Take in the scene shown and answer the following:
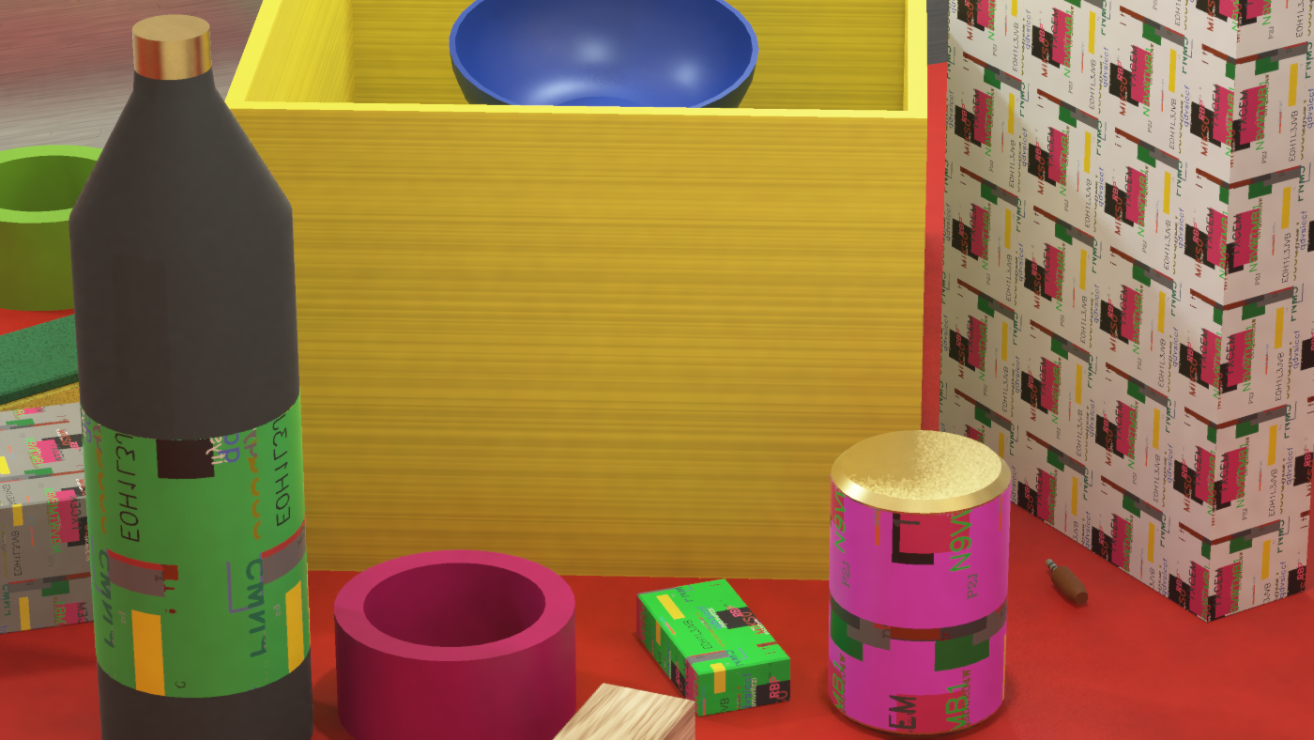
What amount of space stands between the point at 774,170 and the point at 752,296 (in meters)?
0.059

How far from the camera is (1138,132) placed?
1.925 metres

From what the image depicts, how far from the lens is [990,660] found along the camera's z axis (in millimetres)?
1870

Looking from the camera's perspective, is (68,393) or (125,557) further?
(68,393)

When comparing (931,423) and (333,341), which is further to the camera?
(931,423)

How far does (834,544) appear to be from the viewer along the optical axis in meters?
1.862

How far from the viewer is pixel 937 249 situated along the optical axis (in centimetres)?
234.5

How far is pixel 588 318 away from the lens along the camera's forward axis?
1958mm

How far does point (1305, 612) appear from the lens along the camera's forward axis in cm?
197.4

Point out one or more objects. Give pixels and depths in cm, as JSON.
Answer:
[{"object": "can", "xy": [918, 583], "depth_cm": 183.9}]

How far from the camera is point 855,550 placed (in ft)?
6.060

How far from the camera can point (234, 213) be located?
1754 millimetres

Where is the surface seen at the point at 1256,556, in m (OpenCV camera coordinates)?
(0.261, 0.081, 1.967)

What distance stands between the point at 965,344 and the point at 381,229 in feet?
0.969

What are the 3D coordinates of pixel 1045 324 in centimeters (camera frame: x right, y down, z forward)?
(17.3, -2.0, 201.8)

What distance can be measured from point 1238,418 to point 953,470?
0.150 m

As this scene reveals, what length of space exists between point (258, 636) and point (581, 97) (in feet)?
1.612

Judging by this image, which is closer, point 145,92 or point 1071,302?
point 145,92
